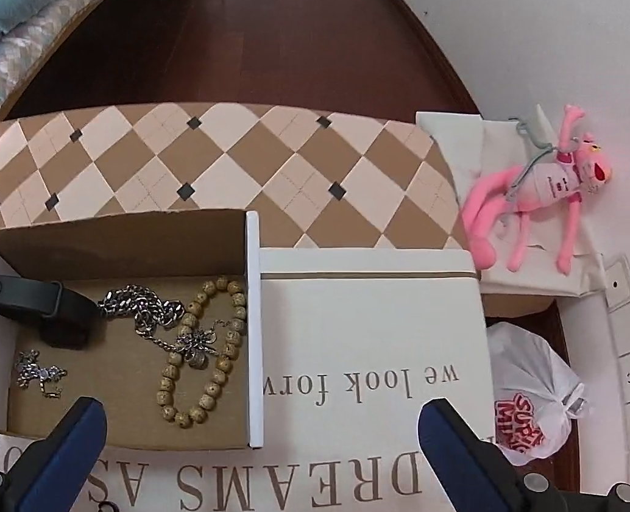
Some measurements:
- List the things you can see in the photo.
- There is an open box with a beaded bracelet, silver chains and a black band in it, a white surface with printed words, a diamond-patterned covering, a pink plush toy on a pale cloth, and a white plastic bag with red print.
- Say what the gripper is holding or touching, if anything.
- nothing that can be seen
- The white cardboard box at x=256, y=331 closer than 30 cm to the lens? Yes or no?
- Yes.
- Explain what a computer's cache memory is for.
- It keeps frequently used data close to the processor so that it can be fetched quickly.
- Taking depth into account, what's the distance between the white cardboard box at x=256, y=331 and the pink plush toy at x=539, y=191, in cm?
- ~69.7 cm.
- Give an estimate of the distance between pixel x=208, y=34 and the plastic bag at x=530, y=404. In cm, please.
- ~151.0 cm.
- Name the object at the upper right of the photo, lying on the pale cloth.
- a pink plush toy
